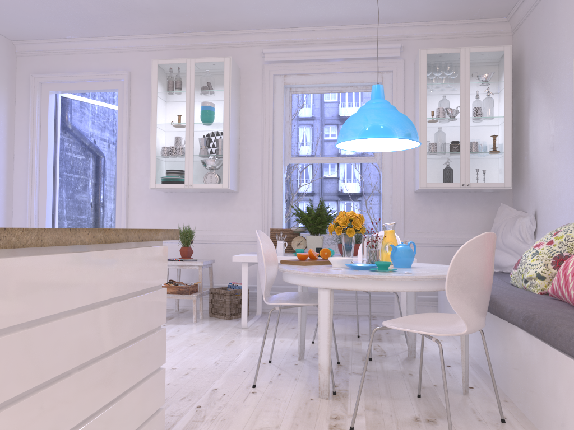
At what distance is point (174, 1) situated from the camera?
15.0 feet

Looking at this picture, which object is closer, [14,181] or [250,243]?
[250,243]

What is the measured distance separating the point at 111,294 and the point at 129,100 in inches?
171

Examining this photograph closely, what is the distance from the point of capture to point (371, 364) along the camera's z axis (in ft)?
10.3

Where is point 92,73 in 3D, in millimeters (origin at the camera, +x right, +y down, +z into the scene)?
(-2134, -1555, 5461)

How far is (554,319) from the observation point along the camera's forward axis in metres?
2.04

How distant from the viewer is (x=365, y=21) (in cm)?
496

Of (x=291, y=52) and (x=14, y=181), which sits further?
(x=14, y=181)

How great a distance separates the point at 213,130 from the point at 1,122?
2.45 meters

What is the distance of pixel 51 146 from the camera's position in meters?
5.68

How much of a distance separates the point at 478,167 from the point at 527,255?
1.60 m

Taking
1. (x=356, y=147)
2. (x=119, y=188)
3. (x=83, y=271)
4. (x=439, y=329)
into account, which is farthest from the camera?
(x=119, y=188)

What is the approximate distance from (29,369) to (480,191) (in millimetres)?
4531

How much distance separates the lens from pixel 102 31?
5.28m

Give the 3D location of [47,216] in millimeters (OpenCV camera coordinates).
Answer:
(-2701, 22, 5602)

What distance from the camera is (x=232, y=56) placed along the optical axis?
529 cm

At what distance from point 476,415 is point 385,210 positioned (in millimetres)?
2938

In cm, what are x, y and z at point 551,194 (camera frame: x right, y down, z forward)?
(208, -16, 391)

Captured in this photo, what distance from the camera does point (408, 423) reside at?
85.7 inches

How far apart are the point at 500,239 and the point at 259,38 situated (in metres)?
3.14

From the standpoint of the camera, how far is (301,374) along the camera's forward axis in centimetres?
290

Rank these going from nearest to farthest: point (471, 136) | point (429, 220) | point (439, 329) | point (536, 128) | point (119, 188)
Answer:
point (439, 329) → point (536, 128) → point (471, 136) → point (429, 220) → point (119, 188)

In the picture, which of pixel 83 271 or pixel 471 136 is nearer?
pixel 83 271
